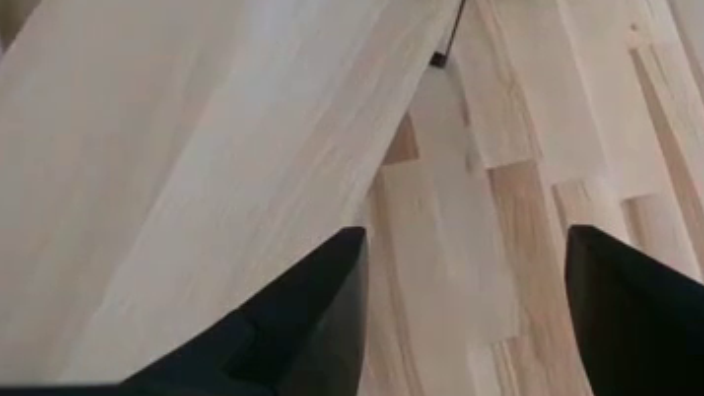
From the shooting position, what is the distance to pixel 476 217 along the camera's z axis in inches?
18.15

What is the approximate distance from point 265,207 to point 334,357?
23.8cm

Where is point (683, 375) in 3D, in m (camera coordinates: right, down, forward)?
(0.036, 0.019, 0.068)

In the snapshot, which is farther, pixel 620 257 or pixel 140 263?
pixel 140 263

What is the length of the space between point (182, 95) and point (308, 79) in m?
0.063

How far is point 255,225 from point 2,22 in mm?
322

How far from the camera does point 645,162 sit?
460mm

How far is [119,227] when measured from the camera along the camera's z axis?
0.317m

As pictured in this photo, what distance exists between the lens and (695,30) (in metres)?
0.475

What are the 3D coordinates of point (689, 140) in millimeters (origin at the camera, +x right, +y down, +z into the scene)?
(256, -42, 460)

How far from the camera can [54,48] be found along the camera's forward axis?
1.095 feet

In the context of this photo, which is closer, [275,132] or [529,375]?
[275,132]

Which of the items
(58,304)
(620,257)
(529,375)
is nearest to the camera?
(620,257)

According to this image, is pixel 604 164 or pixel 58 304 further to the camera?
pixel 604 164

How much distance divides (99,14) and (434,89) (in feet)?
0.787

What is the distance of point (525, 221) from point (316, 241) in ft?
0.670

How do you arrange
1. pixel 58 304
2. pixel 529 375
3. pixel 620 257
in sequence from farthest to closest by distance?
pixel 529 375
pixel 58 304
pixel 620 257

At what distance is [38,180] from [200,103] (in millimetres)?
84

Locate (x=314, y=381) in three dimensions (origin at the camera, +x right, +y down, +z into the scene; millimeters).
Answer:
(-4, 20, 73)

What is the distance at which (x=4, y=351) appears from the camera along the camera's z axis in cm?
31.0

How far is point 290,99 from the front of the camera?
1.065 feet

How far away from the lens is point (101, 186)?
1.053 feet

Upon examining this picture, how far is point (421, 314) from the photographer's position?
1.485 ft
